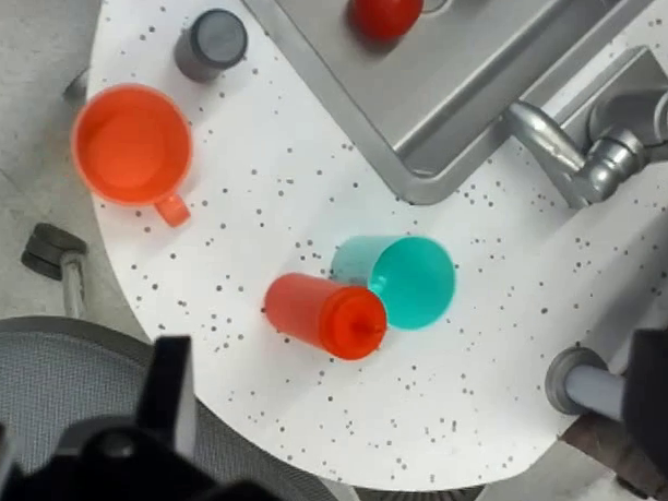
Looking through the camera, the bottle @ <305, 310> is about 39.3 cm away.
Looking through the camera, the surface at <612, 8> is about 50.9 cm away.
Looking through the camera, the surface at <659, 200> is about 52.2 cm away.
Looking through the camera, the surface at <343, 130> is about 45.0 cm away.
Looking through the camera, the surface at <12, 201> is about 91.4 cm away.
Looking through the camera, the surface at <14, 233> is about 91.8 cm away.
